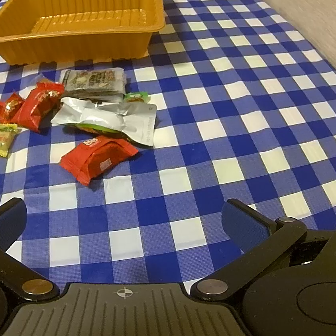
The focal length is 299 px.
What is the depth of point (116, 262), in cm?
23.5
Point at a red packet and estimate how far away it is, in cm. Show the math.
Location: (99, 158)
Endpoints: (70, 173), (124, 139)
Apparent size = sqrt((124 - 70)^2 + (173 - 139)^2) = 64 px
True size: about 6.4 cm
Depth = focal length * true size / apparent size = 299 * 6.4 / 64 = 29.9 cm
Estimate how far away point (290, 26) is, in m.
0.45
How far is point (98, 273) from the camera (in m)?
0.23
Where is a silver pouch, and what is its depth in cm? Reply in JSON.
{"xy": [113, 118], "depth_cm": 31.7}
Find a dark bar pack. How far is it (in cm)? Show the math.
Location: (95, 81)
Endpoints: (63, 85), (126, 83)
Apparent size = sqrt((126 - 63)^2 + (85 - 83)^2) = 63 px
True size: about 7.9 cm
Depth = focal length * true size / apparent size = 299 * 7.9 / 63 = 37.5 cm
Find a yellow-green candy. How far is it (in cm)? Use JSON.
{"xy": [1, 138], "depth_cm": 33.4}
